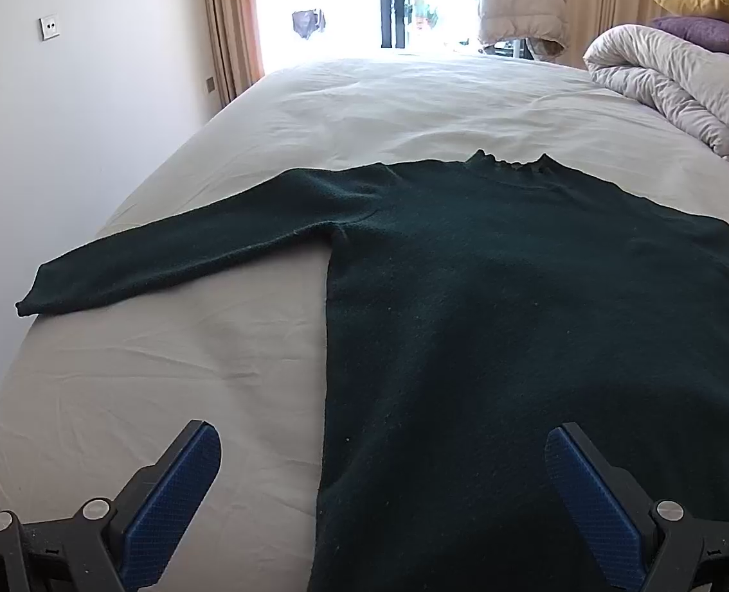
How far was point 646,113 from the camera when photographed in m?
0.892

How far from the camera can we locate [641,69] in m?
0.959

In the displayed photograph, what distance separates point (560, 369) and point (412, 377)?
106 mm

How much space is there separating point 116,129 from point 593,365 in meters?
1.716

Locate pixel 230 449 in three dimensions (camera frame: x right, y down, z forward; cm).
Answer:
(-8.6, 9.6, 22.8)

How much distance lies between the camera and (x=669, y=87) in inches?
33.25

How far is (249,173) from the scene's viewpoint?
0.507 metres

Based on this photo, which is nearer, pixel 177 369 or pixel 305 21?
pixel 177 369

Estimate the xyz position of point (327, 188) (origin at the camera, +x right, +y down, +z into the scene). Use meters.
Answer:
(-0.040, -0.114, 0.411)

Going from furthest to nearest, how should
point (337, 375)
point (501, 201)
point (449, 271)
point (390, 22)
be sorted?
point (390, 22)
point (501, 201)
point (449, 271)
point (337, 375)

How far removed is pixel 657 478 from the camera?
0.180 m

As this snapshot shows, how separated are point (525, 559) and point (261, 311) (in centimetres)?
25.7

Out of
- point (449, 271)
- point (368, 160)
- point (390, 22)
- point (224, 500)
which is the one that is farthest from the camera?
point (390, 22)

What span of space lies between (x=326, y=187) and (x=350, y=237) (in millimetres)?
98

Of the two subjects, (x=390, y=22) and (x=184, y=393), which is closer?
(x=184, y=393)

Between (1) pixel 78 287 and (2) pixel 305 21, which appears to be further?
(2) pixel 305 21

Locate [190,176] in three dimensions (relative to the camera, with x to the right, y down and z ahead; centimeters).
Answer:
(-24.9, -17.2, 51.5)

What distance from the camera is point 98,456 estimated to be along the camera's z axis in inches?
8.71

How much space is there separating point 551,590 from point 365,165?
50.0 cm

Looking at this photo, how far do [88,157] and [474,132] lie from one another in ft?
4.367

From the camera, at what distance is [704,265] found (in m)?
0.337

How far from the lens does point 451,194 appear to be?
1.417ft

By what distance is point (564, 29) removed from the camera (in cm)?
163.5
